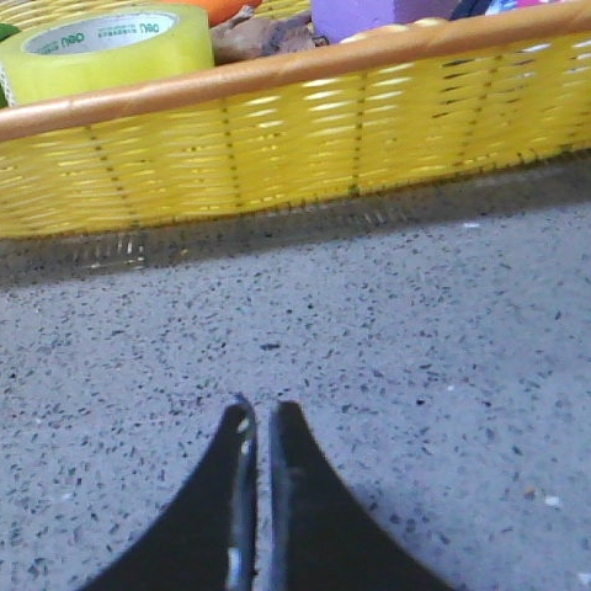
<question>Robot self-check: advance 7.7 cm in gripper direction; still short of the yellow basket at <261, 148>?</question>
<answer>Yes</answer>
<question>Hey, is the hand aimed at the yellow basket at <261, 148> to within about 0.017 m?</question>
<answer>No</answer>
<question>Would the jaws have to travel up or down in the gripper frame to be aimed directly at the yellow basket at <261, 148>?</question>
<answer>Up</answer>
